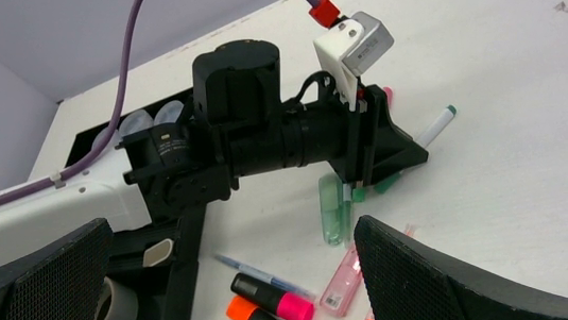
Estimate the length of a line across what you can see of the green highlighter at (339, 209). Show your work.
Actual span ≈ 3.3 cm
Edges: (321, 209), (351, 209)
Span in the image = 351 - 321 = 30 px
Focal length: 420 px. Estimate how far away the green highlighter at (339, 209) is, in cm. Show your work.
Distance = focal length * actual span / span in the image = 420 * 3.3 / 30 = 46.2 cm
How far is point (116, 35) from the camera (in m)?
0.901
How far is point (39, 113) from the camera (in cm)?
107.4
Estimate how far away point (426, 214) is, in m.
0.409
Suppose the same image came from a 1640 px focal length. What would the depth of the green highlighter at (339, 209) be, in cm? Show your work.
Distance = focal length * actual span / span in the image = 1640 * 3.3 / 30 = 180.4 cm
